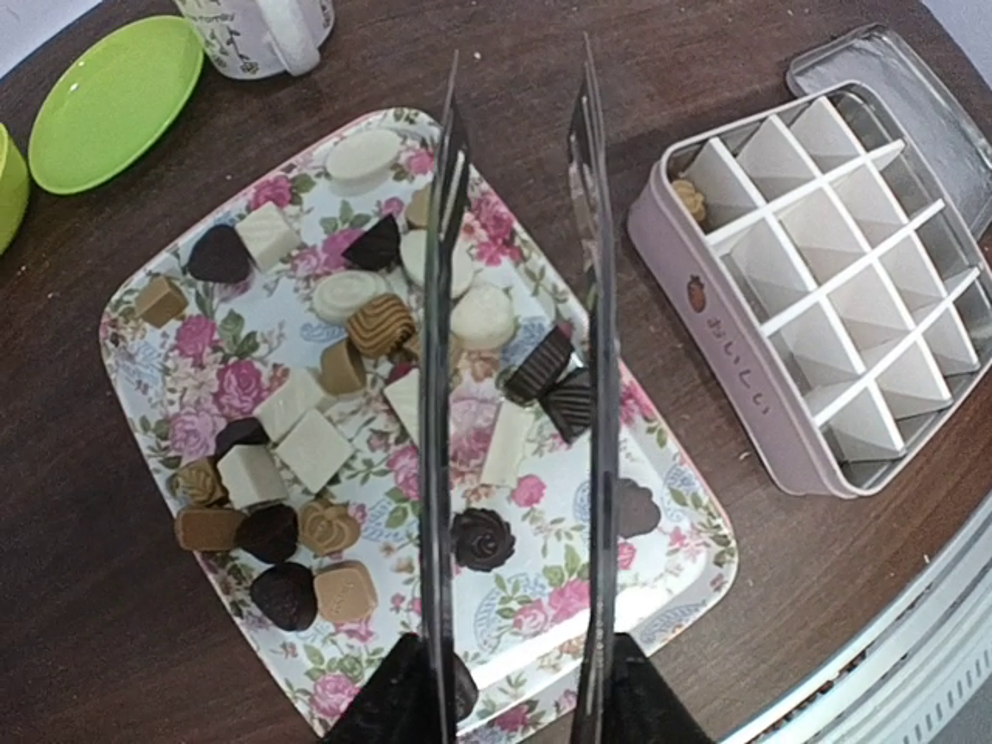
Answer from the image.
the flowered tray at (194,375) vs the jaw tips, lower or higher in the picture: Higher.
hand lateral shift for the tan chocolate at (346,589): 2.9in left.
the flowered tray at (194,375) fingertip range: 8.7in.
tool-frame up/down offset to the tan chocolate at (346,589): 3.2in down.
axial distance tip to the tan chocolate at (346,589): 3.6in.
